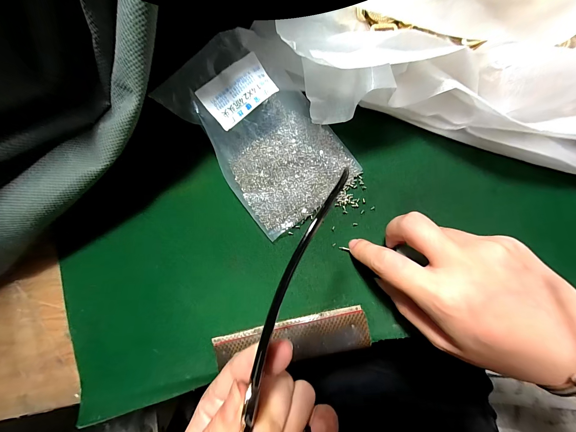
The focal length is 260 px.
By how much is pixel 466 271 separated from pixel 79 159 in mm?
240

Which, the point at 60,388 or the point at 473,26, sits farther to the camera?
the point at 60,388

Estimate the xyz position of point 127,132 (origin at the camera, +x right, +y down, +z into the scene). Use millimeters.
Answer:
(-97, -50, 155)

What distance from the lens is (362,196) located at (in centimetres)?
20.4

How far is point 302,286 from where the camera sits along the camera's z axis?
205 mm

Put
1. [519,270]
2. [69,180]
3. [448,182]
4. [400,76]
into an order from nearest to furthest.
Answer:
[519,270] < [69,180] < [400,76] < [448,182]

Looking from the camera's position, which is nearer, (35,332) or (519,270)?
(519,270)

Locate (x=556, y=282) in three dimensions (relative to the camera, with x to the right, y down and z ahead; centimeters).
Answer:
(14.3, 3.6, 13.7)

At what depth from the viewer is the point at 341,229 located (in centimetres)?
20.4

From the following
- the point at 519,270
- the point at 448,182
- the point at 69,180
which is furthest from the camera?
the point at 448,182

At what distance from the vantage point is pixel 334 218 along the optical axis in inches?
8.04

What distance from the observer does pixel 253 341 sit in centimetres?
19.8

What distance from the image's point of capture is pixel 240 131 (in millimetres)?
182

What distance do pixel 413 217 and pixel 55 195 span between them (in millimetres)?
223

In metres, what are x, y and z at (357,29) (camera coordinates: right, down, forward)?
(0.046, -0.125, 0.172)

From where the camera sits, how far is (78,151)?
16.6cm

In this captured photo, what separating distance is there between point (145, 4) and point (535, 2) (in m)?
0.200

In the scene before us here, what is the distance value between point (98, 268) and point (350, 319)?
0.203 meters

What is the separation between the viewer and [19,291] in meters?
0.200

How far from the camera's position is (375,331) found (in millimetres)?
202

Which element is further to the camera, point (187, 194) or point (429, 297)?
point (187, 194)

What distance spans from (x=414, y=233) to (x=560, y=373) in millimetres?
91
